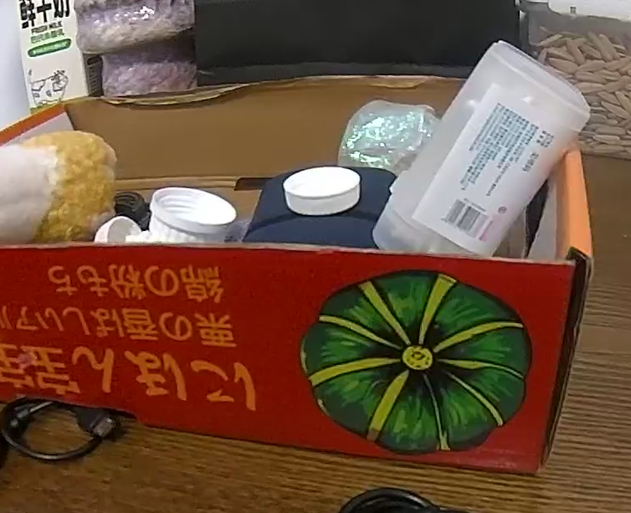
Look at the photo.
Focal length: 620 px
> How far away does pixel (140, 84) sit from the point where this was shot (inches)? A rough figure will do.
21
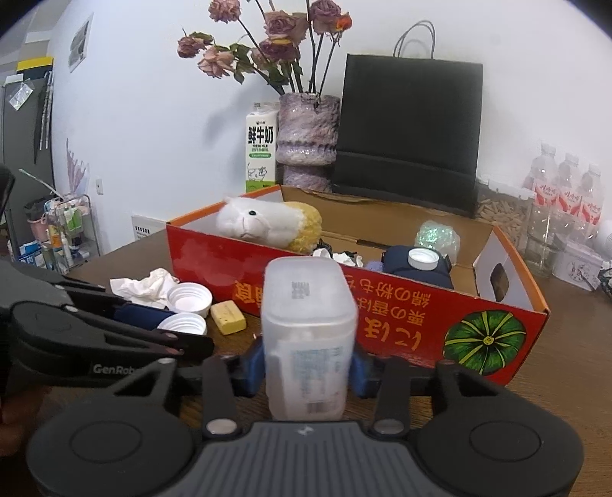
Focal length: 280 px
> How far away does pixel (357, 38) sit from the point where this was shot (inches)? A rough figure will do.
18
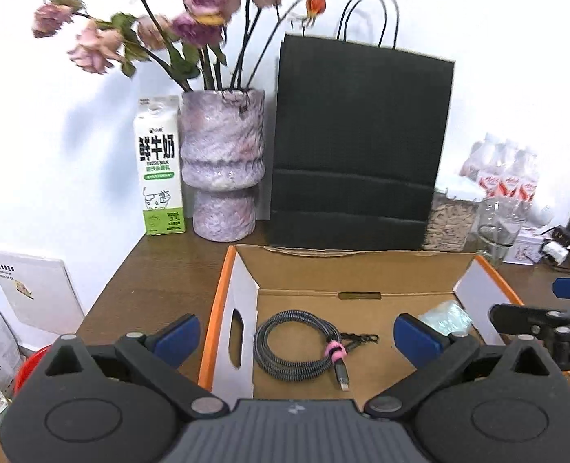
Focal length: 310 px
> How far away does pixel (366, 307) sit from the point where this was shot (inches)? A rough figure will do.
14
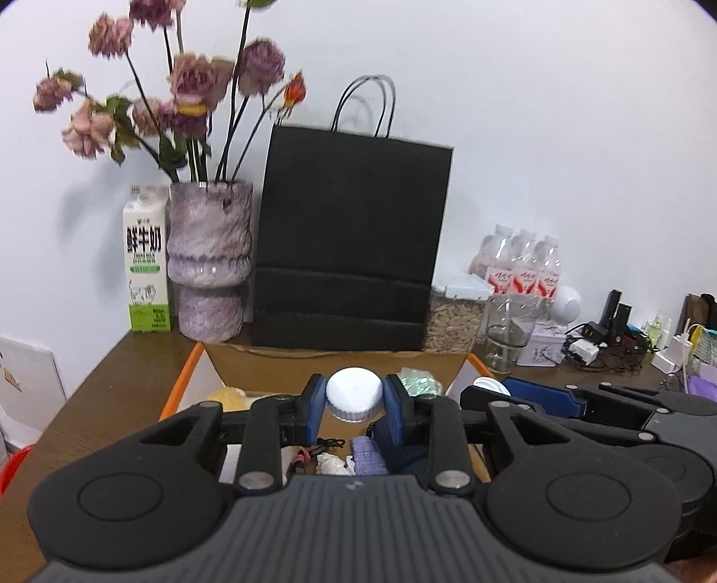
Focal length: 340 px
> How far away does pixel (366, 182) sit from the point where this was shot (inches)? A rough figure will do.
17
